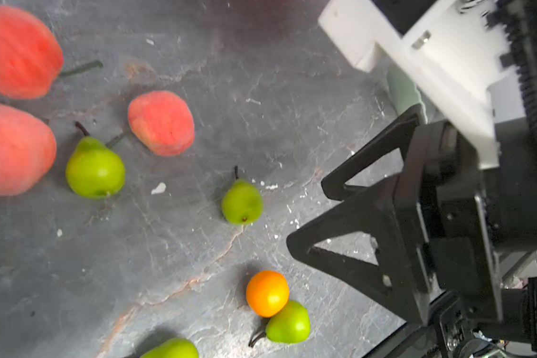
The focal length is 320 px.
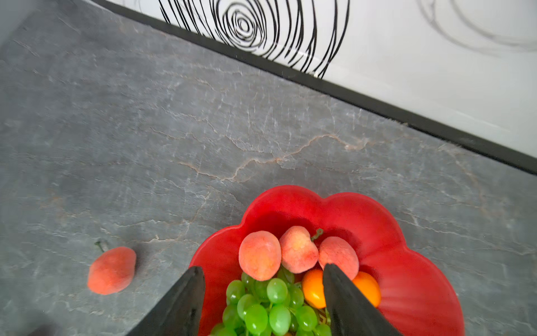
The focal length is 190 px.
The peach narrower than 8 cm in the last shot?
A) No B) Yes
B) Yes
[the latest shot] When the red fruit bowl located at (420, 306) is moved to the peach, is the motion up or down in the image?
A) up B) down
A) up
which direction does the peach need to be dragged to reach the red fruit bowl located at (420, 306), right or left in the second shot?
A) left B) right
B) right
